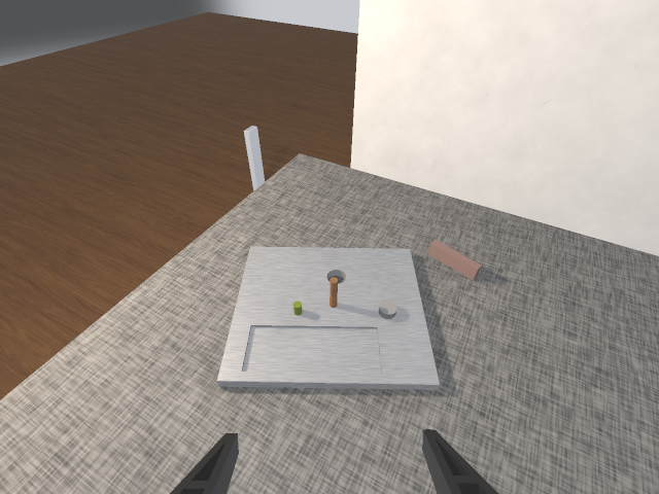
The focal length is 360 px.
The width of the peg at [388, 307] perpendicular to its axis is 0.7 inches.
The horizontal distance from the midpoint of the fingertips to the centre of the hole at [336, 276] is 8.8 inches.
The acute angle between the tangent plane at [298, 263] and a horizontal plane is 0°.
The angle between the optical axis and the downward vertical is 46°.
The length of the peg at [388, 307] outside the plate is 0.3 inches.
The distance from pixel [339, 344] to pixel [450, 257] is 6.7 inches.
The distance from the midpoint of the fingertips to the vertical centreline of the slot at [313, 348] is 5.3 inches.
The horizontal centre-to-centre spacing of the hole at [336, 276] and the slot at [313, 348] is 3.6 inches.
